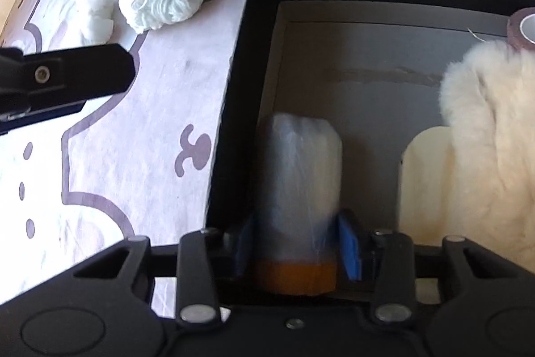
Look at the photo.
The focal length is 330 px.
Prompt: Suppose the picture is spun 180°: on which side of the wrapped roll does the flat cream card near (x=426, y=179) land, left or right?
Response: left

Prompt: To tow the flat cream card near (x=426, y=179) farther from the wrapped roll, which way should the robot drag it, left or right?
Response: right

